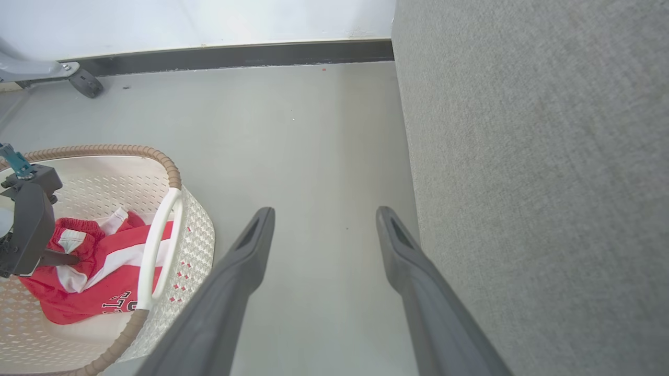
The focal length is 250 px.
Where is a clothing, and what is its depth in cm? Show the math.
Position in the image: (82, 290)
Endpoints: (79, 219), (94, 314)
Apparent size = sqrt((94 - 79)^2 + (314 - 219)^2) = 96 px
Real size: about 13.5 cm
Distance = focal length * real size / apparent size = 250 * 13.5 / 96 = 35.2 cm
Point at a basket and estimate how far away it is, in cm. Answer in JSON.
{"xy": [115, 175], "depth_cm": 31.4}
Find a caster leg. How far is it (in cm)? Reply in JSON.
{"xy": [84, 82], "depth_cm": 52.1}
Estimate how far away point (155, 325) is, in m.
0.232
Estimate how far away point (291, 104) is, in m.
0.502
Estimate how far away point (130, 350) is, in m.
0.209
